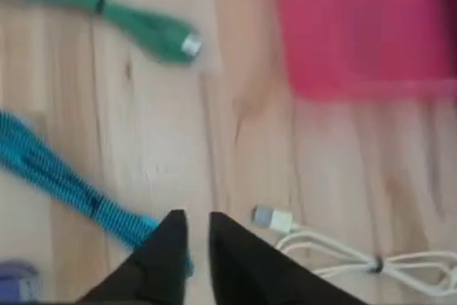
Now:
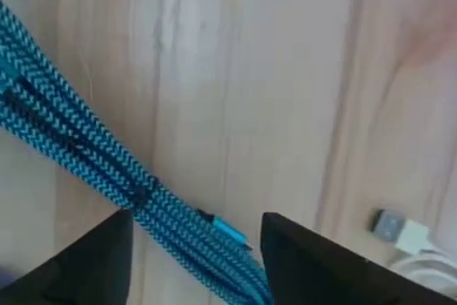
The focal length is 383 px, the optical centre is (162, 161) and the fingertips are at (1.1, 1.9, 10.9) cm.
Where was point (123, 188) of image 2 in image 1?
[84, 199]
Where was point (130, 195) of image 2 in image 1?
[89, 203]
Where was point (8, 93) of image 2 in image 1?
[24, 157]
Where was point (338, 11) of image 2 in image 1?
[194, 100]
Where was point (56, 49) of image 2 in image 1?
[47, 137]
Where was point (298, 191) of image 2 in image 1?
[196, 198]
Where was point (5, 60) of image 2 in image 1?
[23, 144]
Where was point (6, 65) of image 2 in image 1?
[24, 146]
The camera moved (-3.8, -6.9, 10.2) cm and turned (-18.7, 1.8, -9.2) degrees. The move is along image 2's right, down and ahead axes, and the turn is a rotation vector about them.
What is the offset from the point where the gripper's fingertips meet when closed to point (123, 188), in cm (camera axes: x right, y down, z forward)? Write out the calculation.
Match in image 1: (84, 199)
Lens distortion: small
With the camera's turn undone = (84, 199) rotated by (18.7, -1.8, 9.2) degrees = (74, 58)
Shift in y = 58 - 188 = -130 px
Pixels from centre = 58 - 161 = -103 px
Depth = (focal length * move down - pixels from centre * move ahead) / shift = (383 * (-6.9) - (-103) * 10.2) / (-130) = (-2642.7 - (-1050.6)) / (-130) = -1592.1 / (-130) = 12.2 cm
Right of the camera = (x - centre x) * depth / focal length = (123 - 162) * 12.2 / 383 = -1.2 cm
Down from the camera = (y - centre y) * depth / focal length = (188 - 161) * 12.2 / 383 = 0.9 cm
From the fingertips = (right, down, depth) - fingertips = (-1.2, 0.9, 12.2) - (1.1, 1.9, 10.9) = (-2.3, -1.0, 1.3) cm
Between the fingers? no
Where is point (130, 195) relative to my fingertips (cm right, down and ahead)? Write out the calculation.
Match in image 1: (89, 203)
Lens distortion: small
With the camera's turn undone = (89, 203) rotated by (18.7, -1.8, 9.2) degrees = (79, 63)
Shift in y = 63 - 195 = -132 px
Pixels from centre = 63 - 161 = -98 px
Depth = (focal length * move down - pixels from centre * move ahead) / shift = (383 * (-6.9) - (-98) * 10.2) / (-132) = (-2642.7 - (-999.6)) / (-132) = -1643.1 / (-132) = 12.4 cm
Right of the camera = (x - centre x) * depth / focal length = (130 - 162) * 12.4 / 383 = -1.0 cm
Down from the camera = (y - centre y) * depth / focal length = (195 - 161) * 12.4 / 383 = 1.1 cm
From the fingertips = (right, down, depth) - fingertips = (-1.0, 1.1, 12.4) - (1.1, 1.9, 10.9) = (-2.1, -0.8, 1.5) cm
Between the fingers? no
